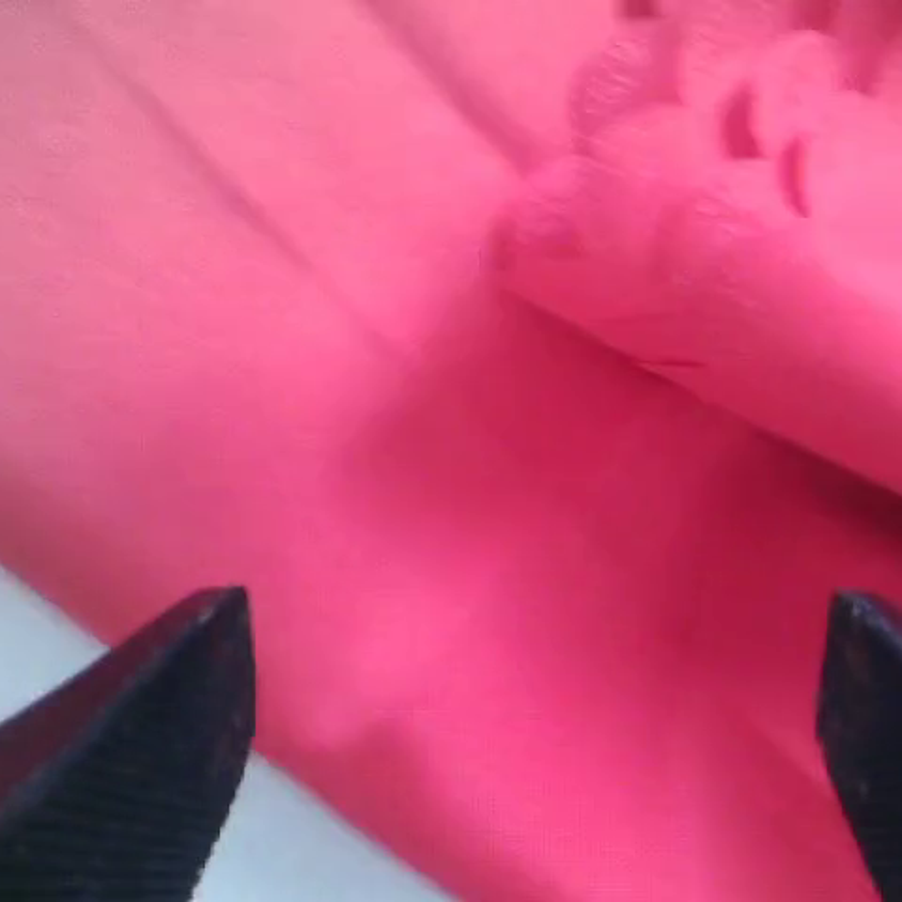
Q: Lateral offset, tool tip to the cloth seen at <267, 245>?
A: 2 inches to the left
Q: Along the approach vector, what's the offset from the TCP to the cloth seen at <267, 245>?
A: About 4 inches
